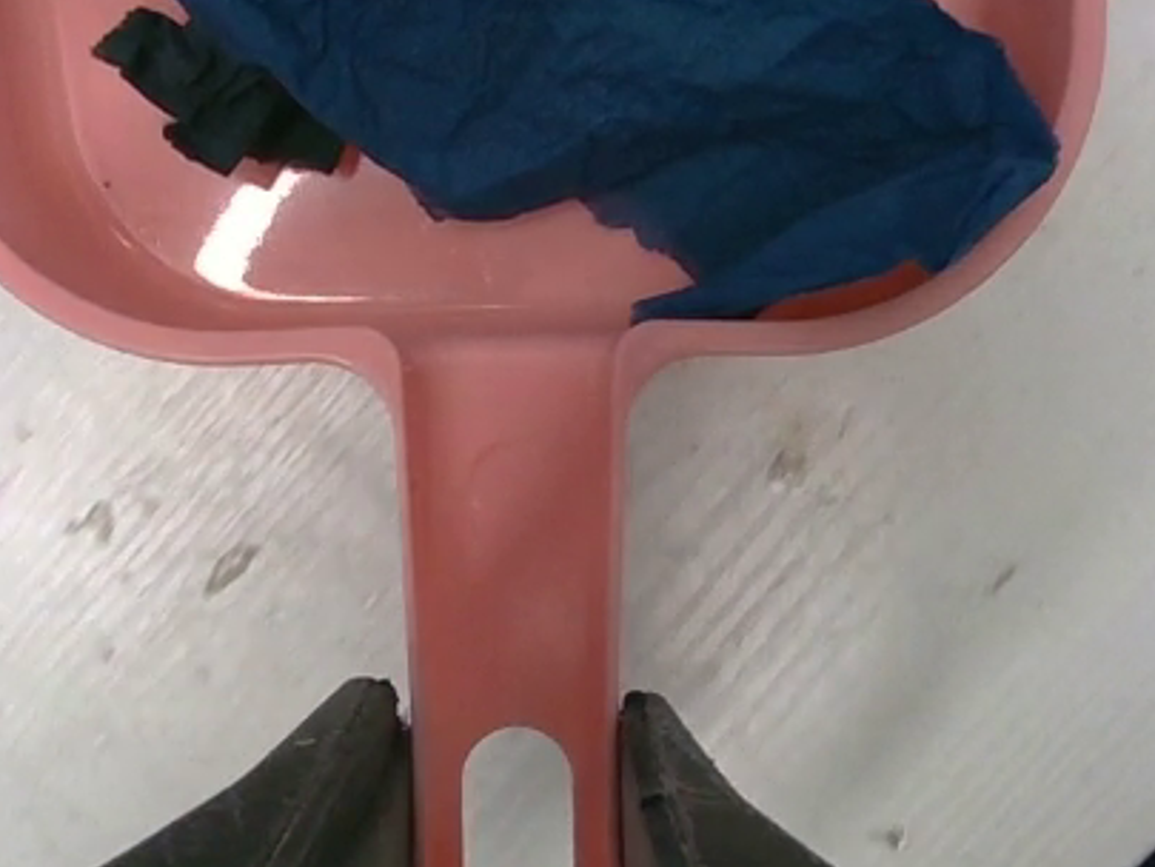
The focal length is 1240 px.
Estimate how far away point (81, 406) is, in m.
0.21
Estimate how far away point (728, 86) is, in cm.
13.8
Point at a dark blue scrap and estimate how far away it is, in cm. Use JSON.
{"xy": [637, 15], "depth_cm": 13.8}
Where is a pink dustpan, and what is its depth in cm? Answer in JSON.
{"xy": [509, 543], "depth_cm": 13.3}
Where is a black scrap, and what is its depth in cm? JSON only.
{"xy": [209, 95], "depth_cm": 16.1}
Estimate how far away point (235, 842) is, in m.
0.09
